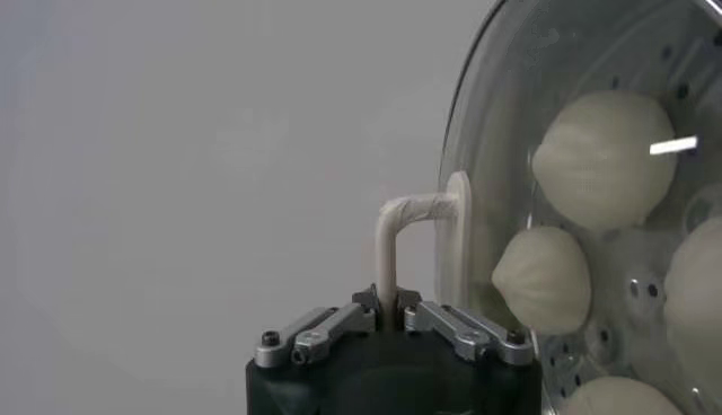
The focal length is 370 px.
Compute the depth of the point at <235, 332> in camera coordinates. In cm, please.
The depth of the point at <235, 332> is 51.1 cm.

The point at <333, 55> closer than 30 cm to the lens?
no

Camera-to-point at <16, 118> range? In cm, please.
The camera's distance to the point at <16, 118> comes out to 51.0 cm.

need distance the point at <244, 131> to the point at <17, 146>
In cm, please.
The real-world distance between the point at <244, 131> and the point at <17, 146> is approximately 30.9 cm.

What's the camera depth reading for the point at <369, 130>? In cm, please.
Looking through the camera, the point at <369, 130> is about 54.1 cm away.

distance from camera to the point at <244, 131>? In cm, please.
In this image, the depth of the point at <244, 131> is roughly 53.0 cm.

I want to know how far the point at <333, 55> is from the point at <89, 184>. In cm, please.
The direct distance between the point at <333, 55> and the point at <89, 184> works out to 38.7 cm.

